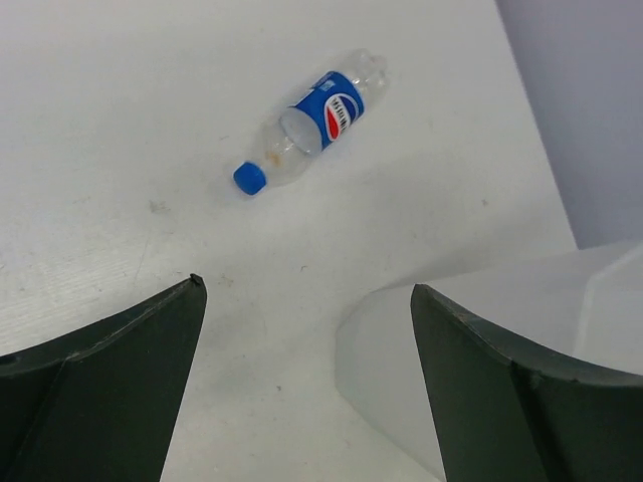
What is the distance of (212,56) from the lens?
42.3cm

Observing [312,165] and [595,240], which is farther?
[595,240]

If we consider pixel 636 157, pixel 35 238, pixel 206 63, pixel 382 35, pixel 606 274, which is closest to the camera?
pixel 606 274

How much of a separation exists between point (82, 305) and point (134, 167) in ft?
0.446

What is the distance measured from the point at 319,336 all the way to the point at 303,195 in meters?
0.161

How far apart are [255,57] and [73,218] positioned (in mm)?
258

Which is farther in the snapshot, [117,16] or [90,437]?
[117,16]

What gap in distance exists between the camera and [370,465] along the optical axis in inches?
17.80

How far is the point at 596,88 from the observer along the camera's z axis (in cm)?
61.8

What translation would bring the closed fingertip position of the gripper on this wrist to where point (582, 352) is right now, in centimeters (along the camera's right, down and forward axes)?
(13.6, 3.6, 4.5)

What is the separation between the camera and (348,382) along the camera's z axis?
0.430 metres

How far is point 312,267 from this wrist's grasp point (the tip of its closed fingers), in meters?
0.300

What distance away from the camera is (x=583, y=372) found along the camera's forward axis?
0.229 ft

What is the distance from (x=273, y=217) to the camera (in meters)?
0.435

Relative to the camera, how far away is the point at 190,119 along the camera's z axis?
16.00 inches

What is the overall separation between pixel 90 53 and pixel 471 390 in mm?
434

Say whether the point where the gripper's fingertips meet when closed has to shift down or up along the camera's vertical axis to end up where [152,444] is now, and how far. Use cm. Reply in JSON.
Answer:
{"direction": "down", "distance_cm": 3.8}

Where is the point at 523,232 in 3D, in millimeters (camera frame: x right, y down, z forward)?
(320, -20, 614)

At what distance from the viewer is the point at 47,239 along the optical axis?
34.0 centimetres

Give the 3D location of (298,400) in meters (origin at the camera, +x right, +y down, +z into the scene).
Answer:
(-0.022, 0.167, 0.424)

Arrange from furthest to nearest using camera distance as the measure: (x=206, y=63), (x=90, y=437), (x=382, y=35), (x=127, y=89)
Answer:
(x=382, y=35) > (x=206, y=63) > (x=127, y=89) > (x=90, y=437)

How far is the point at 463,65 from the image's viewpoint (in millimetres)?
596

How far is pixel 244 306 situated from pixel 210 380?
7.8 cm

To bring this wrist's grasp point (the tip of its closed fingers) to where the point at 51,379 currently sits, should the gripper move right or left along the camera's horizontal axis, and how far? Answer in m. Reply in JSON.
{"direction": "left", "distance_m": 0.041}

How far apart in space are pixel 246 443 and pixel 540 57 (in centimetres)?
74.1

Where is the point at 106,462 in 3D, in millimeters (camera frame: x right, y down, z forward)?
(-46, 47, 85)

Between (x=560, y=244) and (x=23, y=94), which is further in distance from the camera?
(x=560, y=244)
